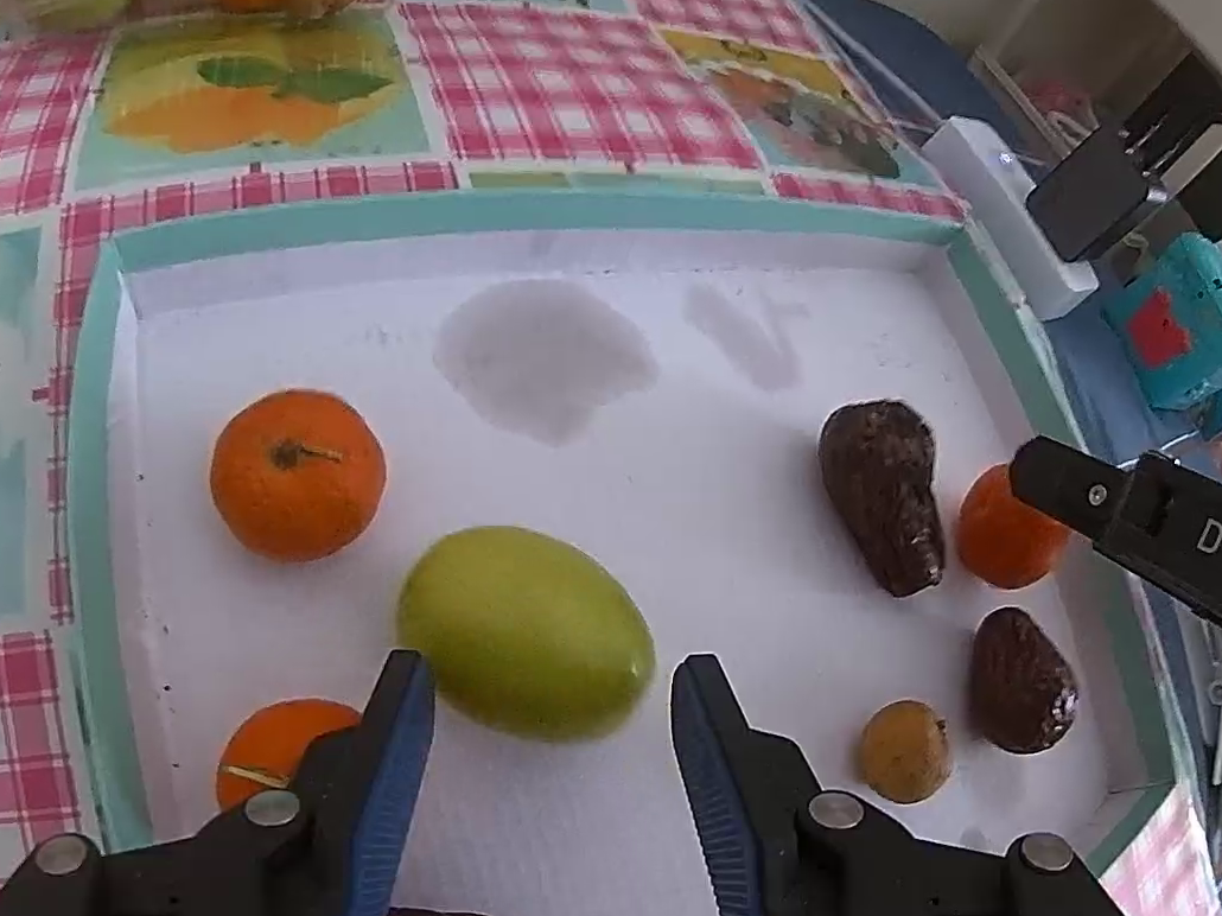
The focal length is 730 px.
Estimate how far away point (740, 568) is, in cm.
18.6
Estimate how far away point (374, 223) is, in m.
0.17
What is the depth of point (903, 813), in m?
0.17
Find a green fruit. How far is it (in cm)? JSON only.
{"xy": [524, 634], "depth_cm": 12.1}
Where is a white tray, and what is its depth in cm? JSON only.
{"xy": [771, 309], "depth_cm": 22.9}
